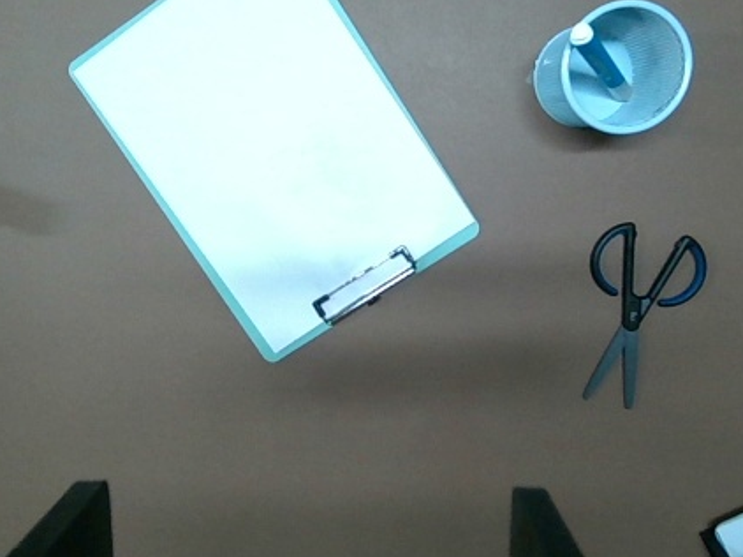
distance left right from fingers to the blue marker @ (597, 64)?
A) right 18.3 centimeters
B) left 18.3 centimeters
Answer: A) right 18.3 centimeters
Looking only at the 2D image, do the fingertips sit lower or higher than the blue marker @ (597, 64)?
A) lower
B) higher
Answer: A) lower
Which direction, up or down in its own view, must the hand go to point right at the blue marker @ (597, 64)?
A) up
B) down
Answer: A) up
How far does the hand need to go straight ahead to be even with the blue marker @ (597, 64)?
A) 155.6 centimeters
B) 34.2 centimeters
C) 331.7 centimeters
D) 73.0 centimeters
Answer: B) 34.2 centimeters
